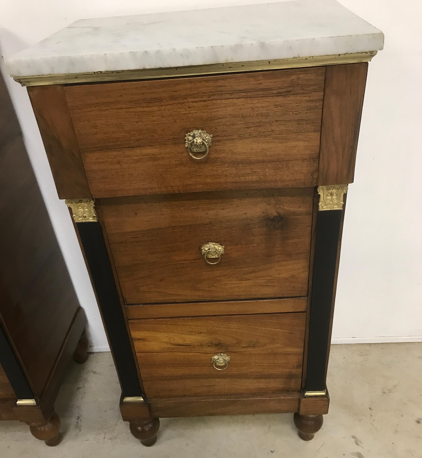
Question: Teleop here, how wide is the wooden bun foot near (47, 430) so I can set the jaws, in inches?
Answer: 2.7 inches

Question: distance the wooden bun foot near (47, 430) and the top drawer near (212, 106)
I need it in inches.
Answer: 30.5 inches

Question: I'm trying to tell which is farther from the camera, the brass molding trim near (195, 70) or the wooden bun foot near (47, 430).
Answer: the wooden bun foot

Question: So how long's the brass molding trim near (195, 70), in inches?
Answer: 19.5 inches

